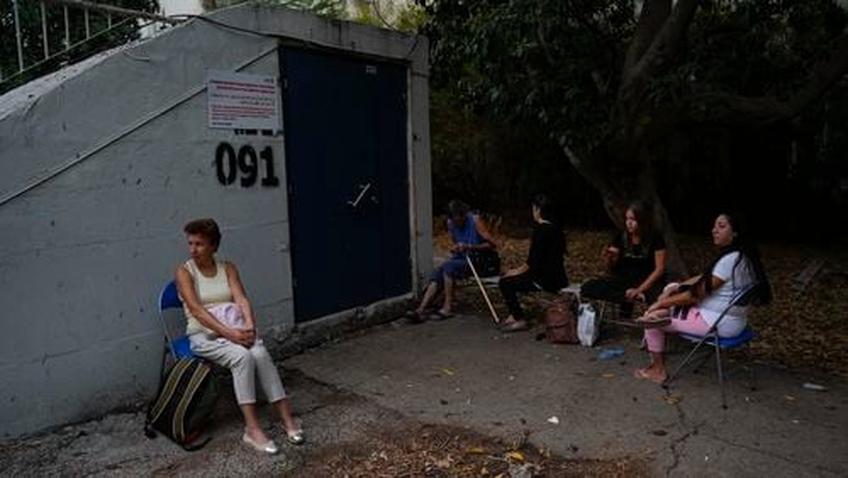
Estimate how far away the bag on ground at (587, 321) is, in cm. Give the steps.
Edge pixels: (587, 302), (587, 346)
Real size ≈ 37.3 cm
Size in the image = 346 - 302 = 44 px
Focal length ≈ 680 px
Distance from the camera = focal length × real size / size in the image = 680 × 37.3 / 44 = 576.5 cm
